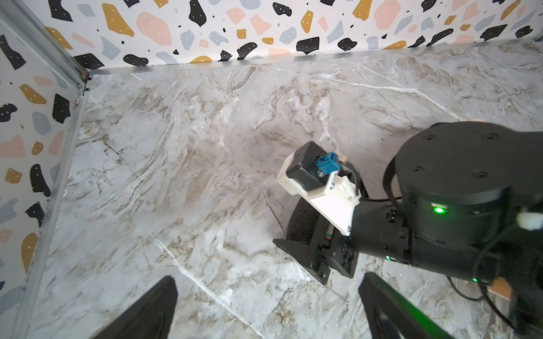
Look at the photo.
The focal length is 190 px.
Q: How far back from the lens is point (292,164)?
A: 0.178 meters
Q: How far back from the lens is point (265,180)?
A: 0.330 meters
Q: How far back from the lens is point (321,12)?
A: 0.403 meters
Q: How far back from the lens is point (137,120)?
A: 0.366 meters
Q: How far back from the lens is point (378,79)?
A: 0.428 meters
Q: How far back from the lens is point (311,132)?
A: 0.370 meters
